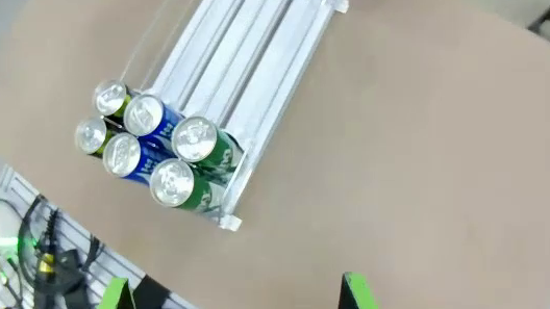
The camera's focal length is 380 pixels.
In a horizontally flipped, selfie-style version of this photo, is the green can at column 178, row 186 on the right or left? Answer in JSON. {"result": "right"}
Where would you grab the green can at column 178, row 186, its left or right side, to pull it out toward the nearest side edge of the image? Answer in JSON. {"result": "left"}
